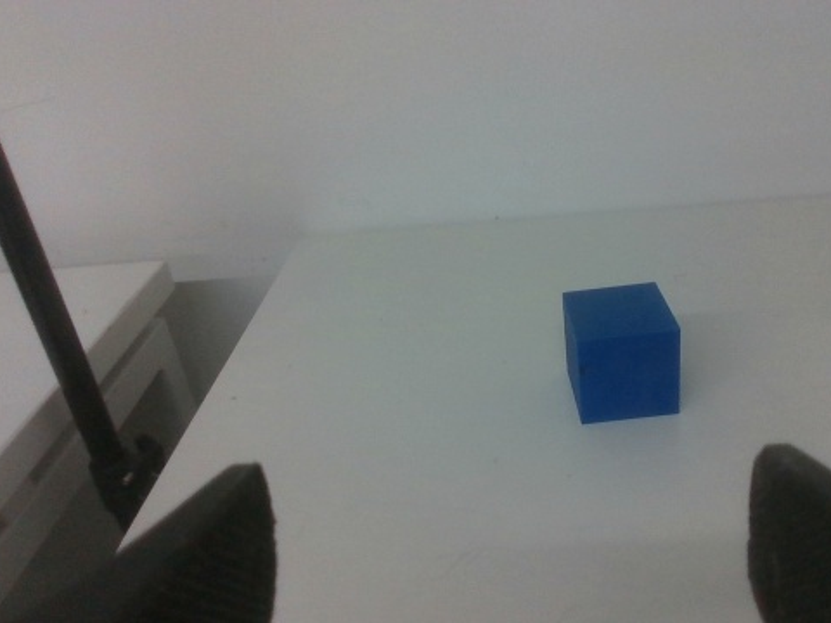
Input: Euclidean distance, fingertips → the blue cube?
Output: 26.2 cm
